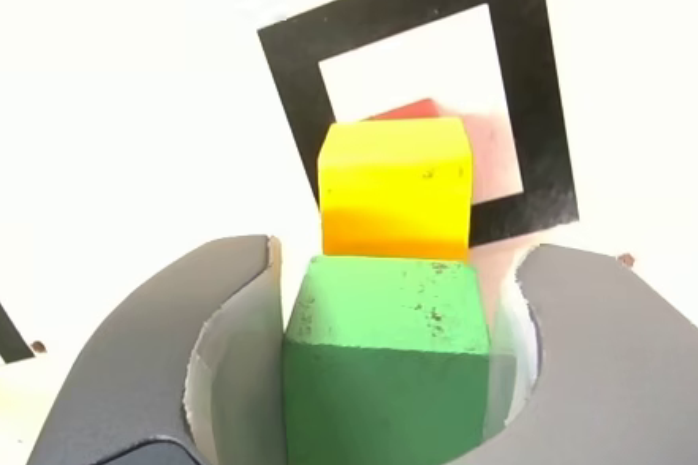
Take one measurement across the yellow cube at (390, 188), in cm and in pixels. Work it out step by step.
True size ≈ 4.0 cm
Edges: (318, 188), (472, 188)
Apparent size = 472 - 318 = 154 px
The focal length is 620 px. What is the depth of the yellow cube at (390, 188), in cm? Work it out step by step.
Distance = focal length × true size / apparent size = 620 × 4.0 / 154 = 16.1 cm
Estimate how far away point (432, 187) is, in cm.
16.1
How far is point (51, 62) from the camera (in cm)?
24.4
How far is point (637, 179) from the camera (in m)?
0.23
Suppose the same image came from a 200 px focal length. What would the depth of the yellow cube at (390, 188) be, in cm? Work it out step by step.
Distance = focal length × true size / apparent size = 200 × 4.0 / 154 = 5.2 cm
